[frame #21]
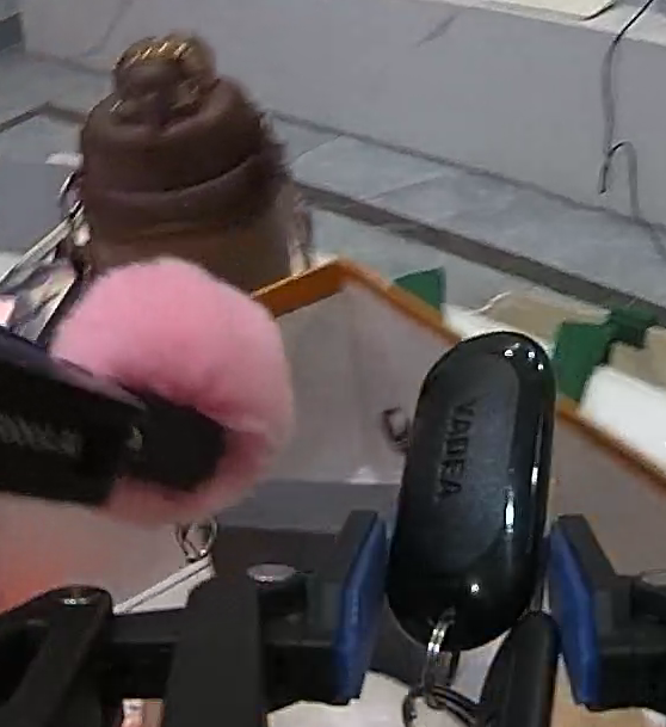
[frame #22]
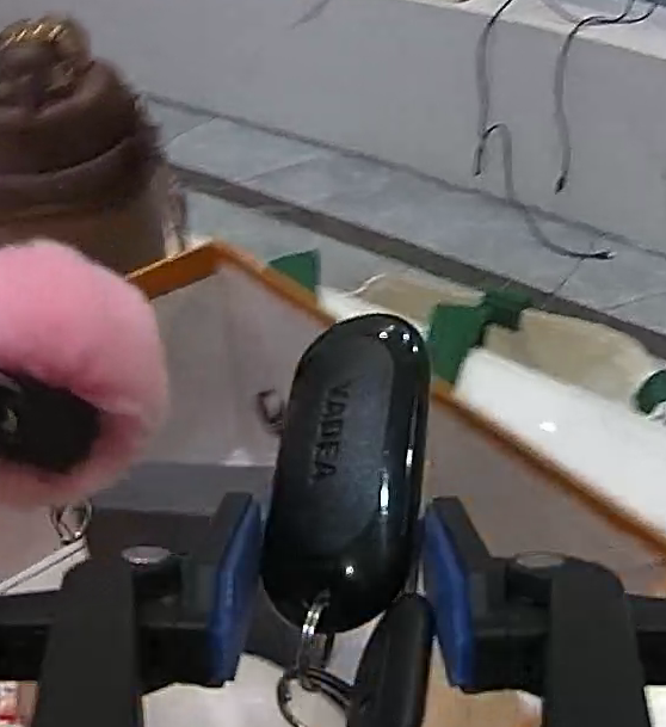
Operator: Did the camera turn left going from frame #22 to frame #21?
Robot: yes
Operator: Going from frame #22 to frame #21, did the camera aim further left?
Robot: yes
